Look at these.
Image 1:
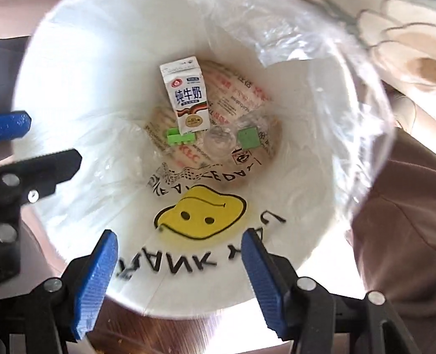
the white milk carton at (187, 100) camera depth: 329 mm.
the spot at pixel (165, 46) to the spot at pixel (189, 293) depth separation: 66 mm.
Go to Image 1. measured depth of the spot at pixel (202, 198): 309 mm.
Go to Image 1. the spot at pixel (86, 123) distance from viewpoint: 230 mm.
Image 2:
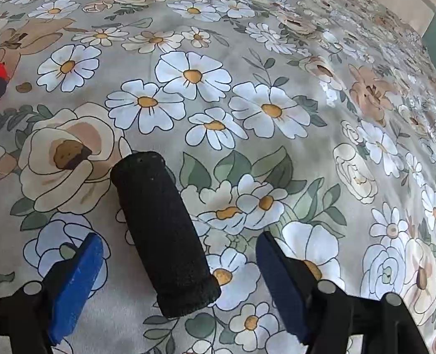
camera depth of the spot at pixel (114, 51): 216 mm.
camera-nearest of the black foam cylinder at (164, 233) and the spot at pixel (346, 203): The black foam cylinder at (164, 233).
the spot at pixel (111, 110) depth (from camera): 179 mm.
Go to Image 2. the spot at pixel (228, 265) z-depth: 149 mm.
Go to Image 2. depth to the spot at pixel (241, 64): 259 mm.
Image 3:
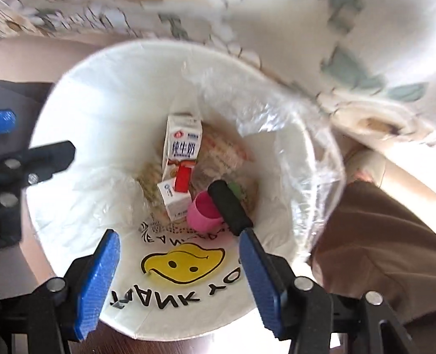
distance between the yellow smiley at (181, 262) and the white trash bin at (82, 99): 216 mm.
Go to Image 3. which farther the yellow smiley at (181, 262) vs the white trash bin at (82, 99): The yellow smiley.
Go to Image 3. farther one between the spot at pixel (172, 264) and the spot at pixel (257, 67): The spot at pixel (172, 264).
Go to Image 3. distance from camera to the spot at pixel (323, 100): 142 mm.
